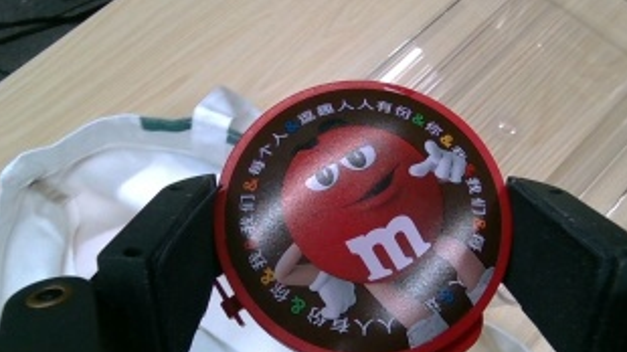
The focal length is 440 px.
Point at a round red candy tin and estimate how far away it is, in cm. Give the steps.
Location: (363, 209)
Opposite edges: (217, 223), (508, 223)
Apparent size = 508 - 217 = 291 px
Real size ~ 6.2 cm
Distance from the camera = focal length * real size / apparent size = 440 * 6.2 / 291 = 9.4 cm
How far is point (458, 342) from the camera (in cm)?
8.9
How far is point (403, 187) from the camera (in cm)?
9.3
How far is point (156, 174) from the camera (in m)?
0.30
